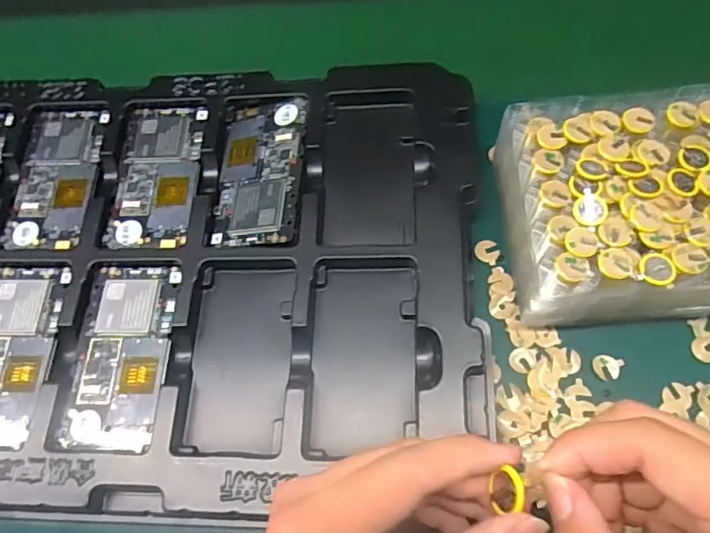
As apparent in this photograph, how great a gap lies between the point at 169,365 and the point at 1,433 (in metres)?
0.116

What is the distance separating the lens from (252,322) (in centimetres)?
36.9

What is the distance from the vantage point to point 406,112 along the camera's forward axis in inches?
16.54

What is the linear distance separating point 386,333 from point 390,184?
11.2 centimetres

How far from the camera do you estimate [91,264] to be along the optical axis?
394mm

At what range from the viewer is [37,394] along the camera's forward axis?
14.10 inches

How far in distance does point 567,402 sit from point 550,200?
0.438ft

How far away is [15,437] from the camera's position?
35.0cm

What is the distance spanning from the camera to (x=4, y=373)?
0.369 meters

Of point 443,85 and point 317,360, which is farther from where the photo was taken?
point 443,85

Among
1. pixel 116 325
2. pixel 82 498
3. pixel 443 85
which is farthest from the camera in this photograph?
pixel 443 85

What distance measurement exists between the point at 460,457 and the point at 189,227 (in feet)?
0.900

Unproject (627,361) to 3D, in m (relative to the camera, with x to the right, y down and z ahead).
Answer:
(0.183, 0.064, 0.360)

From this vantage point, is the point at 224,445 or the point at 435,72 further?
the point at 435,72

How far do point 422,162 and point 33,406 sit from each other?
1.042ft

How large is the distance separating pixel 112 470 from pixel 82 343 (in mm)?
93

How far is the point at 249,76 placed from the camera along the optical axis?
1.444 feet

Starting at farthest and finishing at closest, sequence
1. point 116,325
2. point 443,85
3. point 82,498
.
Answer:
point 443,85
point 116,325
point 82,498

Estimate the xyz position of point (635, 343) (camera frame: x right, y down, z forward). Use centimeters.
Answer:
(19.0, 5.2, 36.4)

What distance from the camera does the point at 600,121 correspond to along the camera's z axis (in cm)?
36.0

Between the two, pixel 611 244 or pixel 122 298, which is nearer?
pixel 611 244

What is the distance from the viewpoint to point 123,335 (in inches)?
14.64

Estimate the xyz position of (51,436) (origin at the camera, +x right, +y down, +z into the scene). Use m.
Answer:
(-0.196, 0.110, 0.347)
